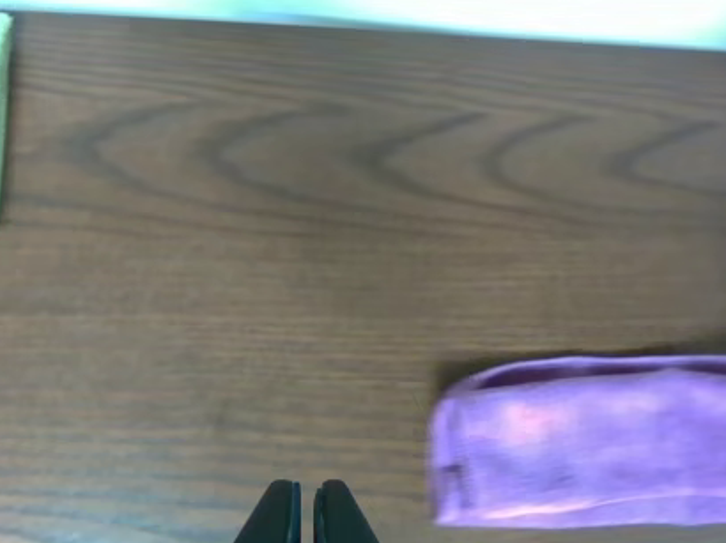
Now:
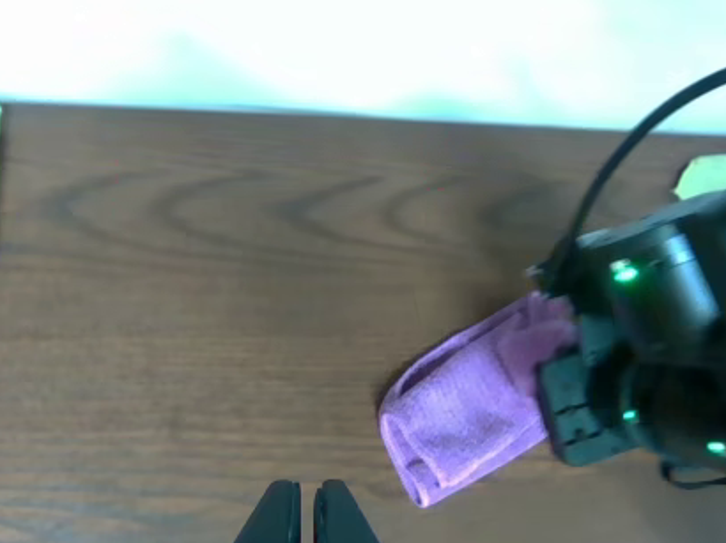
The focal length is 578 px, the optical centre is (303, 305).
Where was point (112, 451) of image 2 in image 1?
[147, 453]
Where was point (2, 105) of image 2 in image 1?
[11, 13]
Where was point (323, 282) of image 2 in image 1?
[405, 249]
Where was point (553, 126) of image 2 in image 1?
[707, 48]
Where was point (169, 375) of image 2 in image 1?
[215, 362]
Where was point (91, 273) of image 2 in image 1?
[122, 232]
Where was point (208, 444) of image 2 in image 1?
[260, 448]
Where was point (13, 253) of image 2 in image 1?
[29, 206]
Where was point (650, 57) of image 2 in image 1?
out of view
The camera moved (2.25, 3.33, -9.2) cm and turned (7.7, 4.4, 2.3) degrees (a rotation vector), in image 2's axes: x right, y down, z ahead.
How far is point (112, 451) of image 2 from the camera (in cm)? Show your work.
Same point in image 1: (147, 453)
Lens distortion: small
Without the rotation = (147, 453) rotated by (-7.7, -4.4, -2.3) degrees = (98, 552)
Shift in y = 552 − 451 = 101 px
Pixels from centre = 552 − 305 = 247 px
Depth = (focal length × move down − pixels from centre × move ahead) / shift = (578 × 3.33 − 247 × (-9.2)) / 101 = (1924.74 − (-2272.4)) / 101 = 4197.14 / 101 = 41.6 cm
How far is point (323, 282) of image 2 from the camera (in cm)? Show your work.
Same point in image 1: (405, 249)
Lens distortion: small
Without the rotation = (405, 249) rotated by (-7.7, -4.4, -2.3) degrees = (359, 324)
Shift in y = 324 − 282 = 42 px
Pixels from centre = 324 − 305 = 19 px
Depth = (focal length × move down − pixels from centre × move ahead) / shift = (578 × 3.33 − 19 × (-9.2)) / 42 = (1924.74 − (-174.8)) / 42 = 2099.54 / 42 = 50.0 cm
